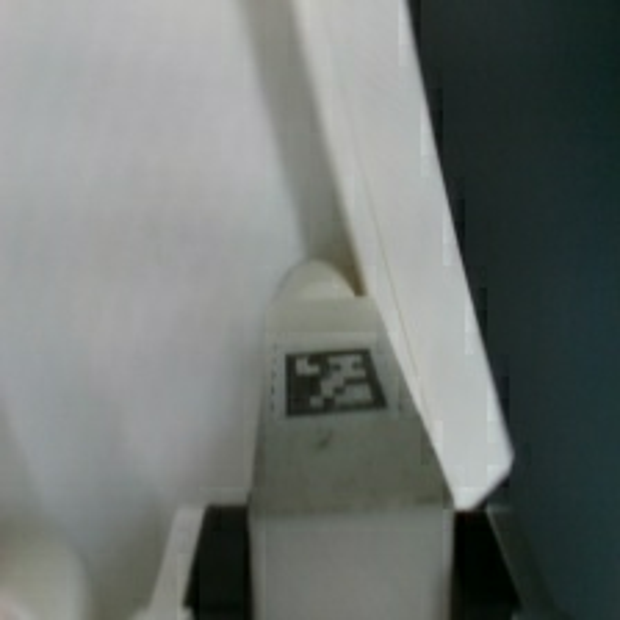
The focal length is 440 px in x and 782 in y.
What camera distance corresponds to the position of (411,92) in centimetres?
12.5

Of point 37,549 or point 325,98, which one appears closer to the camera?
point 325,98

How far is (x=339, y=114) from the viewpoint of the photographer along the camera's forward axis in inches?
4.90

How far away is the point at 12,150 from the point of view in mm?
145

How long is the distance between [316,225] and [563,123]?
0.09 m

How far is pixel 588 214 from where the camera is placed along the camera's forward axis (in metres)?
0.16

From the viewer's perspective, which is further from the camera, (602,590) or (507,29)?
(602,590)

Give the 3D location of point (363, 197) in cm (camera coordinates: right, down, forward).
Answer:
(1.5, -1.8, 12.8)

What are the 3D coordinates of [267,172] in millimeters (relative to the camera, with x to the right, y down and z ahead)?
(-16, -26, 151)

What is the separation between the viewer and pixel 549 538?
17.7 centimetres

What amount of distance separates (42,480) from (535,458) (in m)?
0.19

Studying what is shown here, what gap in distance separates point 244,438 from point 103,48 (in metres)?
0.09

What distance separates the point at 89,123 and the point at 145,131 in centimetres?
1.8

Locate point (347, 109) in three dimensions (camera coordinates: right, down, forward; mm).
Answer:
(9, -31, 124)

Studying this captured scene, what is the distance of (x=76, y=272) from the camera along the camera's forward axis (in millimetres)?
151

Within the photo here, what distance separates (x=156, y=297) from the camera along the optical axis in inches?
6.07

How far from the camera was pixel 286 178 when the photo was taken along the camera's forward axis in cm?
15.2

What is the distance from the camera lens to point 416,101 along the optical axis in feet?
0.41

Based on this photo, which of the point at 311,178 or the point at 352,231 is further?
the point at 311,178

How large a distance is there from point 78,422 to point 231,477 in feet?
0.18

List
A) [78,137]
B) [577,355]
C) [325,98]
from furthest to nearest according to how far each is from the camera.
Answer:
[577,355] > [78,137] > [325,98]

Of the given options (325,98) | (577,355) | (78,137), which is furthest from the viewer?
(577,355)
